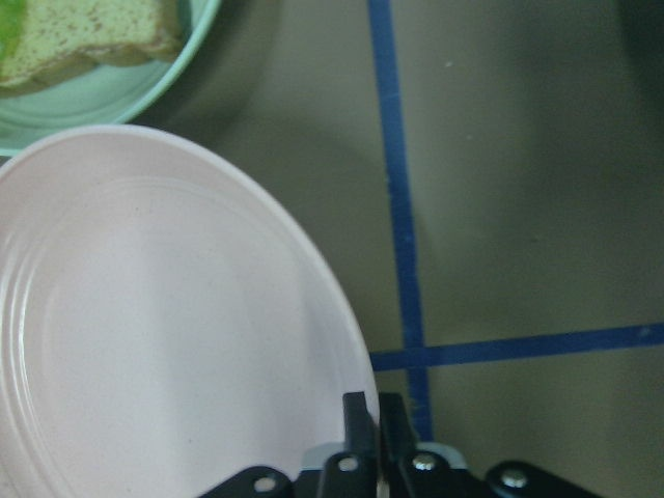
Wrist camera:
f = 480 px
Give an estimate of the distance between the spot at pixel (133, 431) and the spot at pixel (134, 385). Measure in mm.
The distance is about 19 mm.
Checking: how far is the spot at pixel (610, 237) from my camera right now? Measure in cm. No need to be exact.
Estimated at 21 cm.
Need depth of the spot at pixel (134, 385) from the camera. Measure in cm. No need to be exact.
19 cm or so.
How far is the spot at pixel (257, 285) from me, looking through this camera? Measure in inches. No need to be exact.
7 in.
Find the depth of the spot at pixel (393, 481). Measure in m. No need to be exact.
I'd say 0.12 m.
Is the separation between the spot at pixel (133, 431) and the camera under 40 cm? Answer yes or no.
Yes
